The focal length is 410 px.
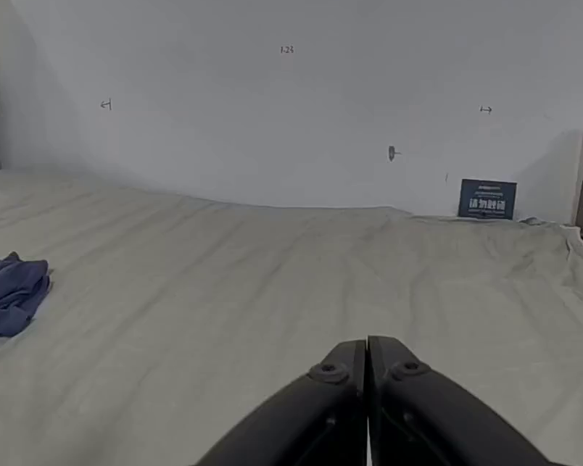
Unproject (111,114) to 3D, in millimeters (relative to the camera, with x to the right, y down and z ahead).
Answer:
(-638, -382, 1321)

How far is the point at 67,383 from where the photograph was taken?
443 mm

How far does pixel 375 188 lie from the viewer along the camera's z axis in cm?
121.2

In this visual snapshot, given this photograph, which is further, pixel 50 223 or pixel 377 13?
pixel 377 13

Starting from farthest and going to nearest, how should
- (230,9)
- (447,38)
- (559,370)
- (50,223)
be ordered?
1. (230,9)
2. (447,38)
3. (50,223)
4. (559,370)

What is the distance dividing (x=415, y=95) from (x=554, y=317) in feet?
2.522

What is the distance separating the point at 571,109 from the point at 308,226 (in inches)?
34.27

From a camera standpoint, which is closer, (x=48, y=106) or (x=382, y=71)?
(x=382, y=71)

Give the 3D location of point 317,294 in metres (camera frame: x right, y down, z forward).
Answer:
(0.042, 0.103, 0.689)

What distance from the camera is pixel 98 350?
0.510m

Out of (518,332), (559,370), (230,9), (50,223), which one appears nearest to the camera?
(559,370)

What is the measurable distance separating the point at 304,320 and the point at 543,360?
1.142ft

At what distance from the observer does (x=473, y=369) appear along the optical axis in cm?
48.7

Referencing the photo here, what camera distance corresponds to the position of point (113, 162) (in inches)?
54.08

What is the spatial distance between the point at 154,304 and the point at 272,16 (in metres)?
0.902

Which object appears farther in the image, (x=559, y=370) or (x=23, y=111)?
(x=23, y=111)

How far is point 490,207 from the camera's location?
115.7 cm

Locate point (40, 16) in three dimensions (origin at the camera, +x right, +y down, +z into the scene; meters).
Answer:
(-1.015, -0.761, 1.273)

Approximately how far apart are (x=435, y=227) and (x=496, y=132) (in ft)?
1.195

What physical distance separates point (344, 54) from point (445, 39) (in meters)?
0.302

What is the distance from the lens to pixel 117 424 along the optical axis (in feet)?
1.313

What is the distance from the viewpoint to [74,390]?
435 mm

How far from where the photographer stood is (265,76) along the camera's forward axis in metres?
1.176
